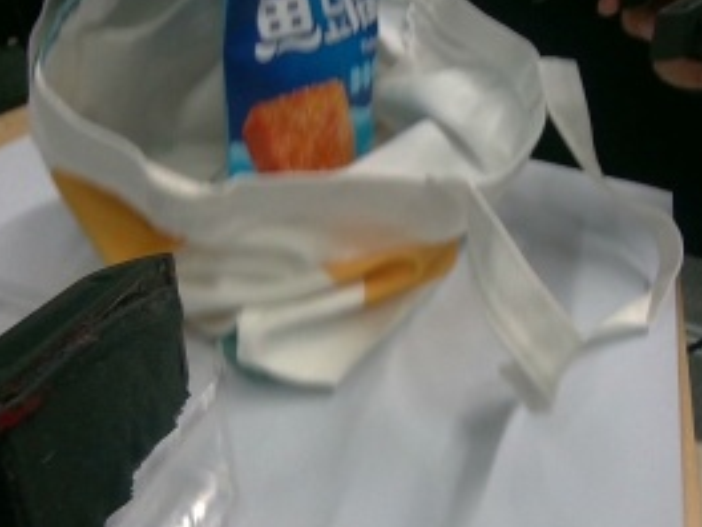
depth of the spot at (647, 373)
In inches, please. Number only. 11.8
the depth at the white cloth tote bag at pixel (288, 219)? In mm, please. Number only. 257
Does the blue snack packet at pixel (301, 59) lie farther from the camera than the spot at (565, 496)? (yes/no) Yes
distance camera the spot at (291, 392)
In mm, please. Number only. 287
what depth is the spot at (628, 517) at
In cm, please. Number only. 23.7
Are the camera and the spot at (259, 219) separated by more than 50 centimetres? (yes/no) No
